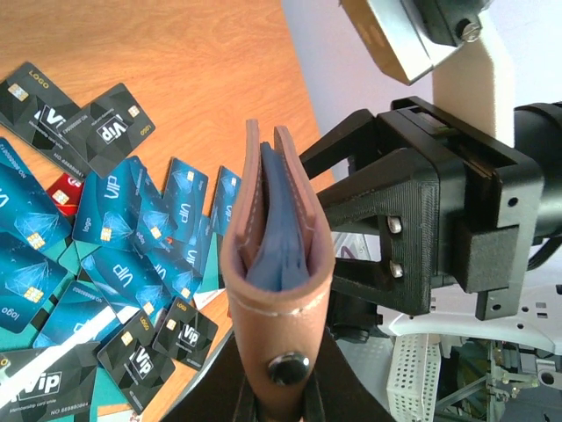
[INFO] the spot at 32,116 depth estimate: 26.4 centimetres.
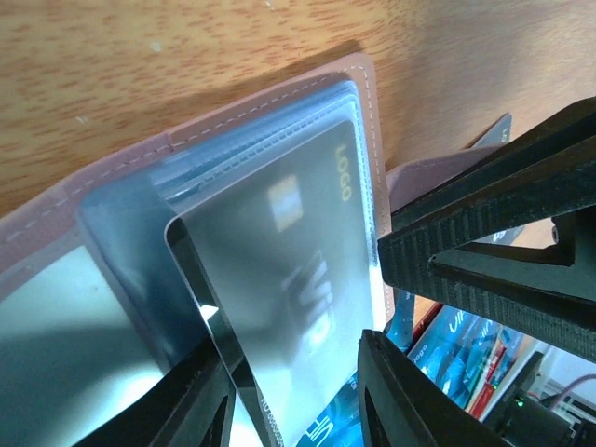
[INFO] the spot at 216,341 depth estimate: 8.3 centimetres.
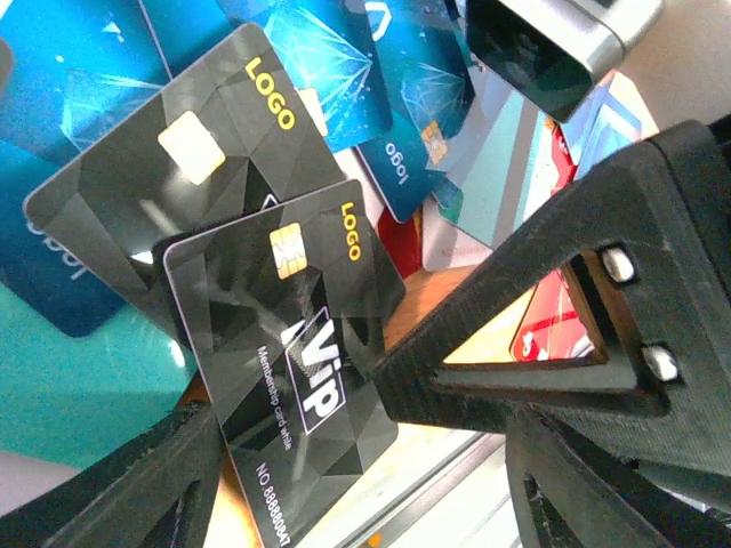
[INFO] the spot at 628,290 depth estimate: 8.7 centimetres.
